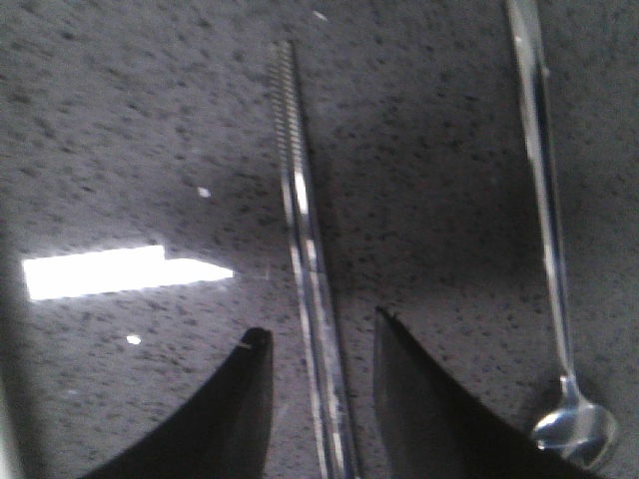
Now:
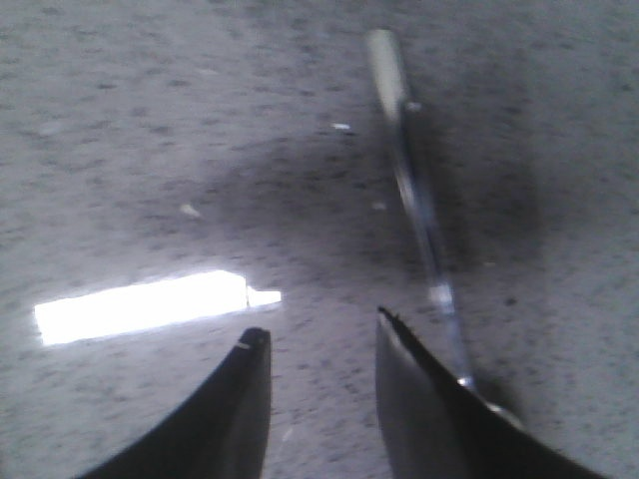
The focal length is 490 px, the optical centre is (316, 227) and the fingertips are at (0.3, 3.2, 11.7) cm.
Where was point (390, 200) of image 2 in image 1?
[509, 175]
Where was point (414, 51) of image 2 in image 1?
[554, 10]
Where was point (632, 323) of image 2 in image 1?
out of view
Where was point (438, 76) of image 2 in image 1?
[577, 41]
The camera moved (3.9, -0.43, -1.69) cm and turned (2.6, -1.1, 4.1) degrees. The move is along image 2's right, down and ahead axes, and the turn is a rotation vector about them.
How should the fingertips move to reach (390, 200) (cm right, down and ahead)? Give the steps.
Match in image 1: (509, 175)
Lens distortion: small
Corrected for the turn = (509, 175) rotated by (-2.6, 1.1, -4.1) degrees = (516, 183)
Parallax in x = 516 - 390 = 126 px
Pixels from centre = 516 - 316 = 200 px
Depth = (focal length * move right - pixels from centre * move ahead) / parallax = (490 * 3.9 - 200 * (-1.69)) / 126 = (1911 - (-338)) / 126 = 2249 / 126 = 17.8 cm
Right of the camera = (x - centre x) * depth / focal length = (390 - 316) * 17.8 / 490 = 2.7 cm
Down from the camera = (y - centre y) * depth / focal length = (200 - 227) * 17.8 / 490 = -1.0 cm
From the fingertips = (right, down, depth) - fingertips = (2.7, -1.0, 17.8) - (0.3, 3.2, 11.7) = (2.4, -4.2, 6.1) cm
If I closed now, would that point be between the fingertips? no
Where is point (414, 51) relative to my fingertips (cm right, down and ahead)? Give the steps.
Match in image 1: (554, 10)
Lens distortion: small
Corrected for the turn = (554, 10) rotated by (-2.6, 1.1, -4.1) degrees = (546, 18)
Parallax in x = 546 - 414 = 132 px
Pixels from centre = 546 - 316 = 230 px
Depth = (focal length * move right - pixels from centre * move ahead) / parallax = (490 * 3.9 - 230 * (-1.69)) / 132 = (1911 - (-388.7)) / 132 = 2299.7 / 132 = 17.4 cm
Right of the camera = (x - centre x) * depth / focal length = (414 - 316) * 17.4 / 490 = 3.5 cm
Down from the camera = (y - centre y) * depth / focal length = (51 - 227) * 17.4 / 490 = -6.2 cm
From the fingertips = (right, down, depth) - fingertips = (3.5, -6.2, 17.4) - (0.3, 3.2, 11.7) = (3.2, -9.4, 5.7) cm
If I closed now, would that point be between the fingertips? no
